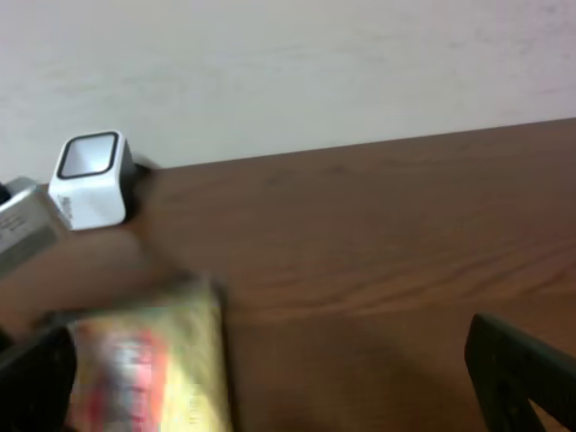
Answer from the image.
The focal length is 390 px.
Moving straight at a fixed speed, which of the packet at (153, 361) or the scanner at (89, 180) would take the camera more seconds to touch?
The scanner.
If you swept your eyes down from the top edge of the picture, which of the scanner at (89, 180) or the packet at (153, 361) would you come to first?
The scanner.
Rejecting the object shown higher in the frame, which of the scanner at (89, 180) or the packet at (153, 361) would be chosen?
The packet.
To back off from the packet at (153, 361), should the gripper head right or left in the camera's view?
Right.
